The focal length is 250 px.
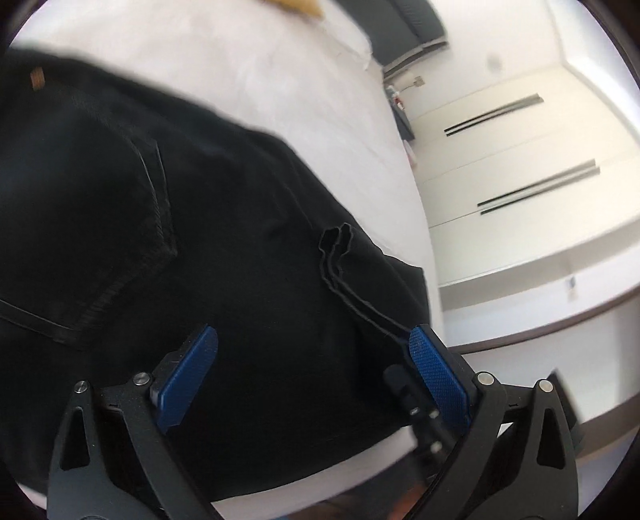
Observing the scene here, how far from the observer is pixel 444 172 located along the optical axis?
5.597 feet

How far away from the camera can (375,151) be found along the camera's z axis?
0.540 meters

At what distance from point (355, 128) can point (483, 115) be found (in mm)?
2069

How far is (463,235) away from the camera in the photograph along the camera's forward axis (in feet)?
4.970

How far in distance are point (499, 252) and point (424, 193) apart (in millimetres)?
753

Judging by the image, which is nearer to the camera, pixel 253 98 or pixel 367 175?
pixel 253 98

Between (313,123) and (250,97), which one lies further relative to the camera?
(313,123)

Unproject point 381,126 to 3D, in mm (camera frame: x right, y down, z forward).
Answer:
(214, -437, 693)

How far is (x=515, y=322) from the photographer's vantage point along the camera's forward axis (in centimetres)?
133.7

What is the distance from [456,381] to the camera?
6.5 cm

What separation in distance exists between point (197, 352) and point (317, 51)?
0.748 metres

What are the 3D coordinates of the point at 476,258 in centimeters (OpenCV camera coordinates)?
(109.9, -2.3, 142.2)

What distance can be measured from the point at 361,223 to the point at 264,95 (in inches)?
8.89

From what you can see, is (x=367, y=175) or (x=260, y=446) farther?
(x=367, y=175)

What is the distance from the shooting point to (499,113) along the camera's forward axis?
57.27 inches

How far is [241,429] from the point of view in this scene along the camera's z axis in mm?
134

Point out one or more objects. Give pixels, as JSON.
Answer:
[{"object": "pants", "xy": [160, 240]}, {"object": "back pocket", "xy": [120, 248]}]

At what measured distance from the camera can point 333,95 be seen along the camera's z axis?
448 mm
